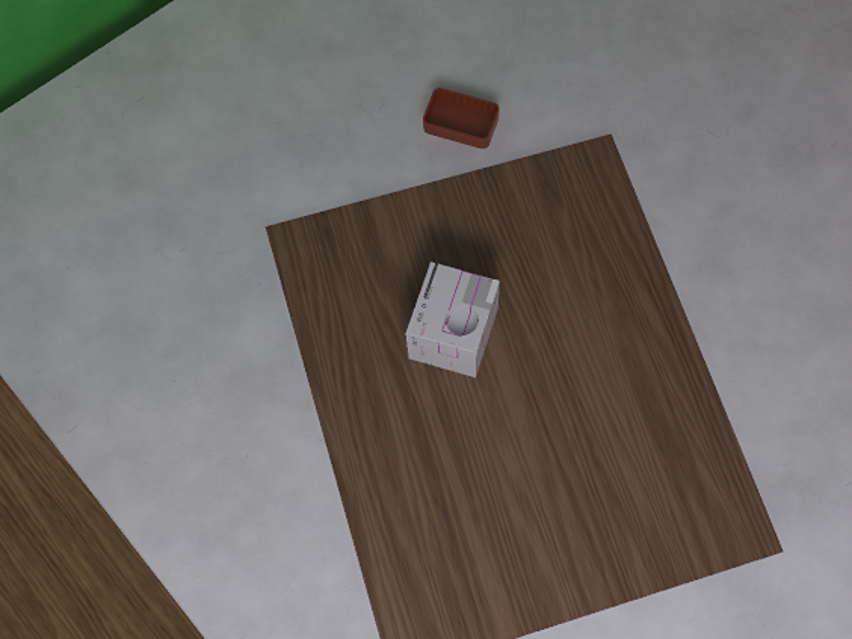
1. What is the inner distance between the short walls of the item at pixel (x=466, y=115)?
approx. 6 cm
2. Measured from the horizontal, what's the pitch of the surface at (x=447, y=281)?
approx. 0°
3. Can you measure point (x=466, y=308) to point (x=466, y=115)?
approx. 23 cm
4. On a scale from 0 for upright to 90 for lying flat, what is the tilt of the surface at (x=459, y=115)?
approx. 90°
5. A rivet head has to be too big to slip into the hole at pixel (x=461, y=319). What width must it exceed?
approx. 3 cm
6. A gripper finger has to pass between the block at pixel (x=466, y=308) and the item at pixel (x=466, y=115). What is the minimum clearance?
approx. 16 cm
